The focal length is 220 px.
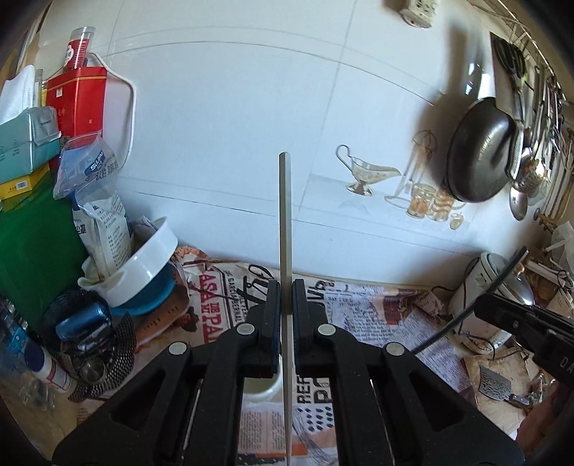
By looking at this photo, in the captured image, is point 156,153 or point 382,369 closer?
point 382,369

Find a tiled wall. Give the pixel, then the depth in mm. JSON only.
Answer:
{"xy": [233, 125], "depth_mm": 319}

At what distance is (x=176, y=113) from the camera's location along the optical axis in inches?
11.79

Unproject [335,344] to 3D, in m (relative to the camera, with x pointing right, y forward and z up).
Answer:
(0.017, 0.070, -0.040)

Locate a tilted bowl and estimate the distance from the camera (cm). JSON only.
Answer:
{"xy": [143, 265], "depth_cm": 26.0}

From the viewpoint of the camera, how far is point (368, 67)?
0.263 m

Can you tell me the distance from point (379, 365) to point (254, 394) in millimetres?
220

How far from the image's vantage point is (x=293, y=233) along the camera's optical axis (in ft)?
1.417

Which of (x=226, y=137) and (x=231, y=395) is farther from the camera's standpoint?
(x=226, y=137)

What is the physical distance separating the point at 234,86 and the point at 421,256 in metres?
0.541

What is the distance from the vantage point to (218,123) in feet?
1.036

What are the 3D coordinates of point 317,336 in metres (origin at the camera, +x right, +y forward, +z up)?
(0.011, 0.075, -0.039)

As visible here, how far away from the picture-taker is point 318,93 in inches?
11.54

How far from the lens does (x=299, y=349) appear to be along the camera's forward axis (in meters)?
0.071

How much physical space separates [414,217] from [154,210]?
54.4 centimetres

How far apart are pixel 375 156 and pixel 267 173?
19.1 centimetres

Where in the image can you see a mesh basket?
(89, 344)

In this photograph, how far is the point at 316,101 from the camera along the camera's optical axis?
0.986 feet

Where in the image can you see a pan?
(481, 151)

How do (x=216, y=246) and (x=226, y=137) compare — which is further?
(x=216, y=246)

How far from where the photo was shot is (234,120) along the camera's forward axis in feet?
1.033
